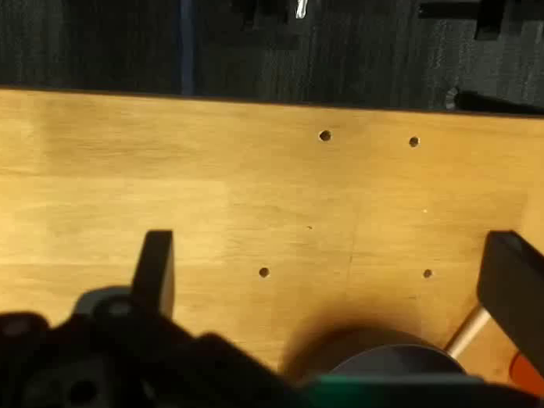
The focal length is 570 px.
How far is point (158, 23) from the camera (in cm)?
125.2
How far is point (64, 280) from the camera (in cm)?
49.1
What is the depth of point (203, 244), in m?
0.502
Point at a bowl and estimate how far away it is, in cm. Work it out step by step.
Position in the image: (399, 360)
Endpoints: (340, 362), (453, 358)
Span in pixels = sqrt((453 - 340)**2 + (362 - 358)**2) = 113 px
Actual span ~ 10.0 cm
Depth = focal length * actual span / span in pixels = 570 * 10.0 / 113 = 50.4 cm
